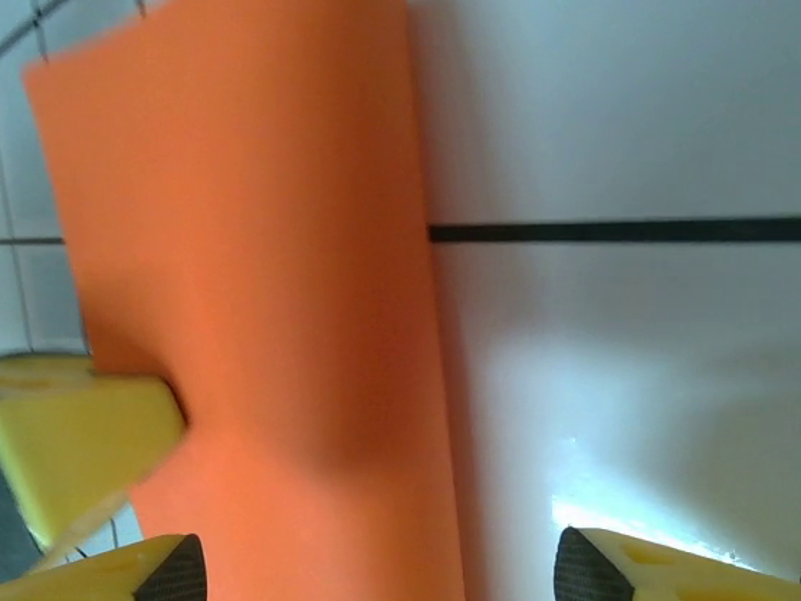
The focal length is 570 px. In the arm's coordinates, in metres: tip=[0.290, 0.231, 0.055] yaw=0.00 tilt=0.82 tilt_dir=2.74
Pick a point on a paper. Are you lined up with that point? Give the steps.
Paper: pixel (282, 288)
Where the gripper would land if lowered straight down: (519, 481)
Error right in the picture ~ -0.032 m
Error up in the picture ~ 0.043 m
Picture right, in the arm's axes = (cos(yaw), sin(yaw)) = (cos(0.00), sin(0.00)) = (1.000, 0.000)
Picture up, in the arm's axes = (-sin(yaw), cos(yaw)) = (0.000, 1.000)
Move = error right * picture right + error up * picture up = -0.032 * (1.000, 0.000) + 0.043 * (0.000, 1.000) = (-0.032, 0.043) m
Goal = tip + move = (0.290, 0.231) + (-0.032, 0.043) = (0.258, 0.274) m
Length of the move = sqrt((-0.032)**2 + 0.043**2) = 0.054 m
Lined up (within 0.02 m)? 0.054 >= 0.02, so no
